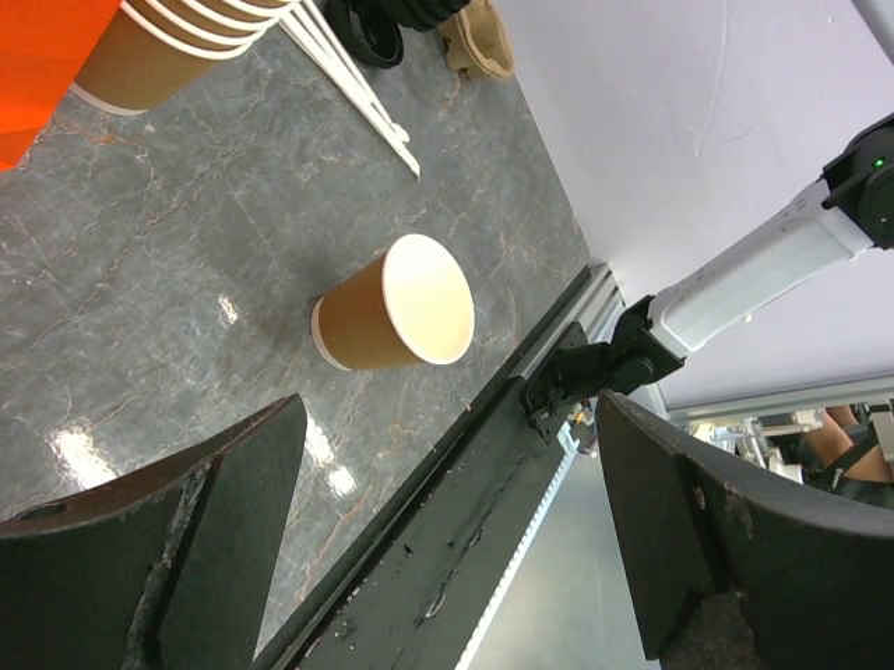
I need the width of the cup at (401,313).
A. 0.08 metres B. 0.17 metres C. 0.11 metres D. 0.25 metres
A
Which is nearer in depth, the cup at (401,313) or the orange bag?
A. the cup B. the orange bag
B
So how long's the cup at (401,313)?
A. 0.76 metres B. 0.40 metres C. 0.11 metres D. 0.21 metres
C
